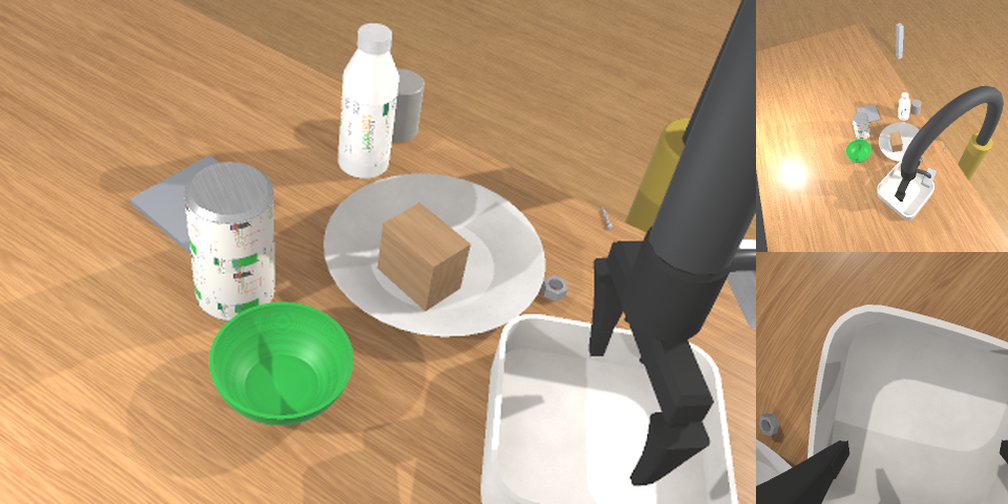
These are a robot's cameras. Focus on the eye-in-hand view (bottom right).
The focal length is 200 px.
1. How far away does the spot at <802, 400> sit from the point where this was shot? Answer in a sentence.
That's 17.1 cm.
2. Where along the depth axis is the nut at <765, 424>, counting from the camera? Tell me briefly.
17.7 cm from the camera.
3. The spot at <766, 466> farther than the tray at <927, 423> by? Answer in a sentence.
The gap is 3.1 cm.
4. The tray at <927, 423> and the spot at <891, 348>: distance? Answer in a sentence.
My estimate is 6.6 cm.
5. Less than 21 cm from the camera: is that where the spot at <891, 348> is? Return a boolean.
True
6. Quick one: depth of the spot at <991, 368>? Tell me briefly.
14.1 cm.
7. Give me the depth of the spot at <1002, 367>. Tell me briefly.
About 14.0 cm from the camera.
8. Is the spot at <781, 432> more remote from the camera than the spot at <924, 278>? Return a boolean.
True
